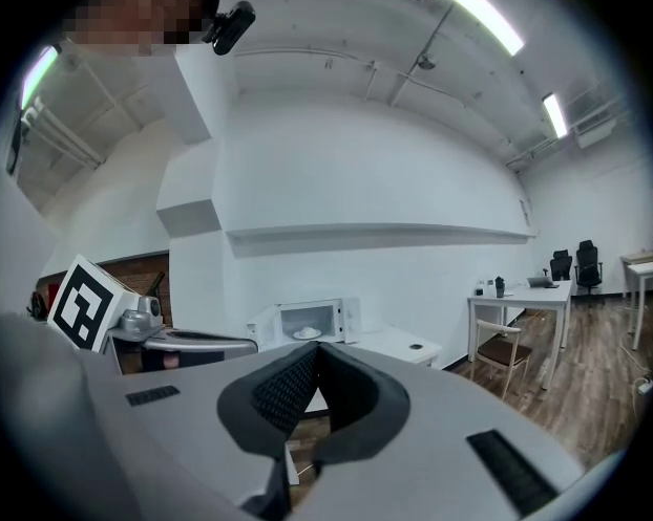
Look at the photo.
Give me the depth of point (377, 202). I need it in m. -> 1.091 metres
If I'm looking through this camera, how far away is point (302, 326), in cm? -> 98.9 centimetres
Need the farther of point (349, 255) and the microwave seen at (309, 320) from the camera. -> Point (349, 255)
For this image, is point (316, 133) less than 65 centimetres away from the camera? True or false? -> False
